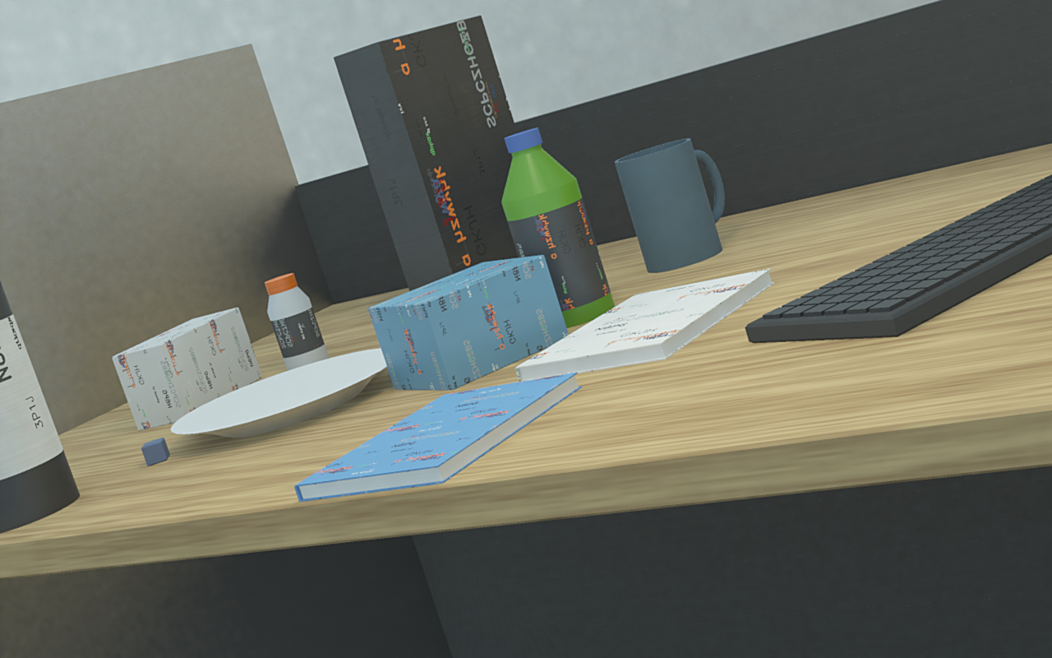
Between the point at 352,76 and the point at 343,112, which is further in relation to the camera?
the point at 343,112

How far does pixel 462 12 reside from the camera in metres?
3.841

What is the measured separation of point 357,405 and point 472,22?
1.602ft

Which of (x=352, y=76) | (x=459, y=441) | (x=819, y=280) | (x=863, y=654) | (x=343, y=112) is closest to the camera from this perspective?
(x=459, y=441)

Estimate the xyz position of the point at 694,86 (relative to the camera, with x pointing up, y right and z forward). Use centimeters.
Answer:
(25.7, 17.9, 166.0)

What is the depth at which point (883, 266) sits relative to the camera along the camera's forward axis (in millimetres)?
1077

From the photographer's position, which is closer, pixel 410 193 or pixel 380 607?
pixel 410 193

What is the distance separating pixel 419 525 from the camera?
954 millimetres

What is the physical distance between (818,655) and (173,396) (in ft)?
2.651

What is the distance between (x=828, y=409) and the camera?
0.840m

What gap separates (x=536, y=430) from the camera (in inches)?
39.26

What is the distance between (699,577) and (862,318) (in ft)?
3.073

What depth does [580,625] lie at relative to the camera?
77.26 inches

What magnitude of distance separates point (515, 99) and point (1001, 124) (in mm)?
2473

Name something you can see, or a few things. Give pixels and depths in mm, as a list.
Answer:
- bottle (294, 323): 1542 mm
- box (435, 145): 1494 mm

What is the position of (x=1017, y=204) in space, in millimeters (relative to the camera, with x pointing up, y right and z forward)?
(91, 361, 1148)

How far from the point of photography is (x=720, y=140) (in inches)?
65.50

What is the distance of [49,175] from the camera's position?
1.669 meters
